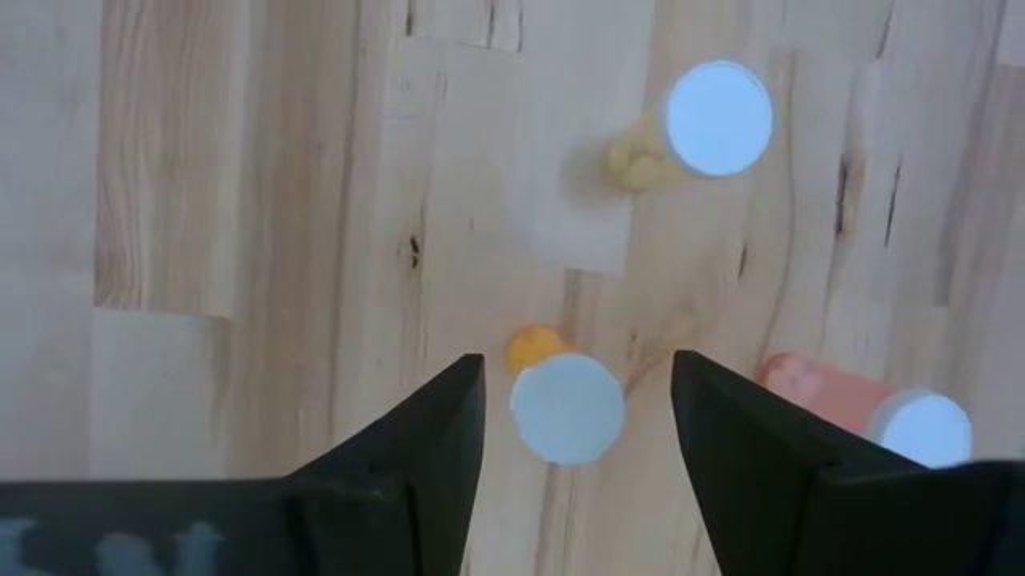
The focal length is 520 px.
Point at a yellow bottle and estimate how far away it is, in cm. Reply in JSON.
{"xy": [716, 119], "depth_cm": 12.3}
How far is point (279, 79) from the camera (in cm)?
17.0
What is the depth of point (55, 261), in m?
0.166
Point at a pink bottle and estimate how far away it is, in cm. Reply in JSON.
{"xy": [916, 426], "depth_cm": 13.9}
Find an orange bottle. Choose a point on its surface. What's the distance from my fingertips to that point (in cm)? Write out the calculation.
Where the fingertips would meet: at (566, 379), depth ≈ 10.9 cm
Orange bottle: at (562, 407), depth ≈ 12.5 cm
Ahead = object depth − fingertip depth = 12.5 − 10.9 = 1.6 cm
Right of the fingertips ≈ 0.1 cm
Down from the fingertips ≈ 1.0 cm
Distance = √(ahead² + right² + down²) = √(1.6² + 0.1² + 1.0²) = 1.9 cm
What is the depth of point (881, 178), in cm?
19.8
